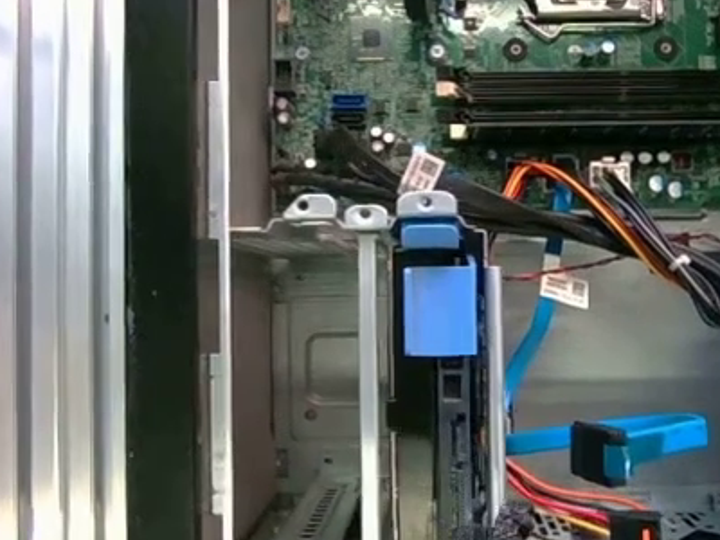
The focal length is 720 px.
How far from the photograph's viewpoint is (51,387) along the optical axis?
0.383 m

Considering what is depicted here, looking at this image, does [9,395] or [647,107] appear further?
[9,395]

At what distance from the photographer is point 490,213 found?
28.5 cm

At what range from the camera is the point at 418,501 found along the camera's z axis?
21.0 cm

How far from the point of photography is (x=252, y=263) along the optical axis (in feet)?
1.073

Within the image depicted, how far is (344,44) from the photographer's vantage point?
35.5 centimetres

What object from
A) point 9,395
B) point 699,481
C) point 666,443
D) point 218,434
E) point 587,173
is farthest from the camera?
point 9,395

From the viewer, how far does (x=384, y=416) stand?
214 mm

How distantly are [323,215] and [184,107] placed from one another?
0.047 metres

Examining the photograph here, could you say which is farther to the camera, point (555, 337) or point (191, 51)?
point (555, 337)

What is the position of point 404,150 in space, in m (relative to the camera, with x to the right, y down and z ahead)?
(0.022, -0.058, 0.350)

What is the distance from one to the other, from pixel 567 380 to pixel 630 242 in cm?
9.9

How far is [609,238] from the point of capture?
0.290m

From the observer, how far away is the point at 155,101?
0.200 meters

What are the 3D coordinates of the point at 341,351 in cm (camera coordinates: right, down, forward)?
(-0.9, 4.2, 36.5)

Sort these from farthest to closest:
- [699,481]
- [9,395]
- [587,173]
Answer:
[9,395] > [699,481] > [587,173]

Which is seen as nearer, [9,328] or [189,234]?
[189,234]

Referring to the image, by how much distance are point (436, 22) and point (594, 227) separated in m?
0.133

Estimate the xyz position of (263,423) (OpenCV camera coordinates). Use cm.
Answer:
(-4.4, 7.2, 33.8)

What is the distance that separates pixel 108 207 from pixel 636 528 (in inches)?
11.70

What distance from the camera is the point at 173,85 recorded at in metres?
0.200

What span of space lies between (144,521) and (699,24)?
326mm

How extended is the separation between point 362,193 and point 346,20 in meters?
0.110
